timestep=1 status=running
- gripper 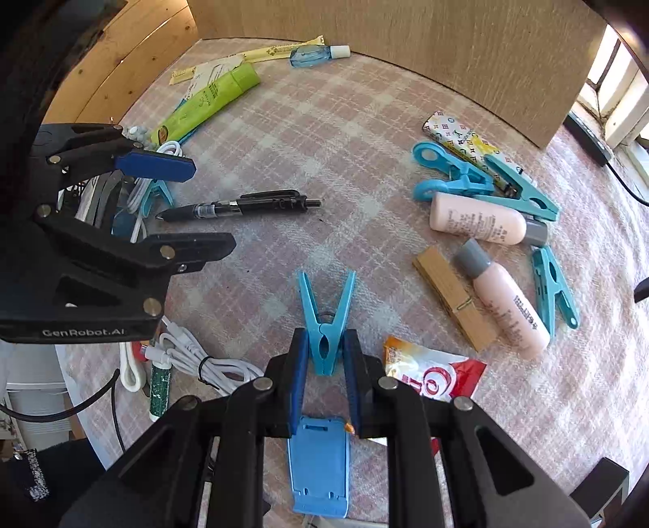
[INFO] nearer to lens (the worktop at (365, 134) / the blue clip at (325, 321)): the blue clip
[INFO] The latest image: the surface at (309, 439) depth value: 12.3 centimeters
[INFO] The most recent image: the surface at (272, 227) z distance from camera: 16.1 centimeters
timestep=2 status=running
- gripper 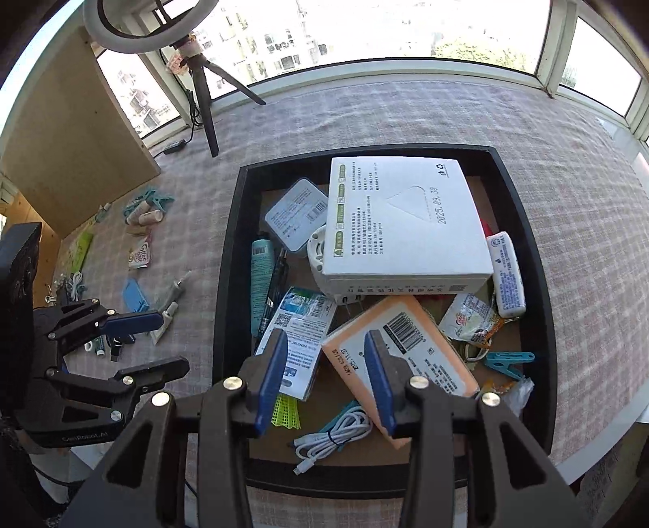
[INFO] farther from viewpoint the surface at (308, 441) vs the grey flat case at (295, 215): the grey flat case at (295, 215)
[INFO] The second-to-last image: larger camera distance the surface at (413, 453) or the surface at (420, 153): the surface at (420, 153)
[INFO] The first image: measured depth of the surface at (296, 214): 15.9 centimeters
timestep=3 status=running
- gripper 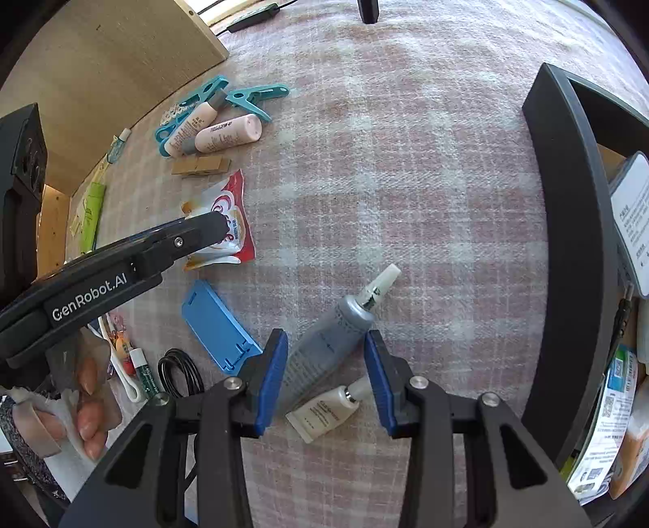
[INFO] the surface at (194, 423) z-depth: 6.2 centimeters
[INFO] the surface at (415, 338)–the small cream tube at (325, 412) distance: 6.9 centimeters
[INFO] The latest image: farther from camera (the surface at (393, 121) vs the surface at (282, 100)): the surface at (282, 100)
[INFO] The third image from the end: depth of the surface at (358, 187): 15.2 centimeters
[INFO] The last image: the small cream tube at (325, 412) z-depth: 13.2 centimeters
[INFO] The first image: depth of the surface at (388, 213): 14.5 centimeters
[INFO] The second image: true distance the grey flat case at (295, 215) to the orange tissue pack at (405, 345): 17.1 centimeters
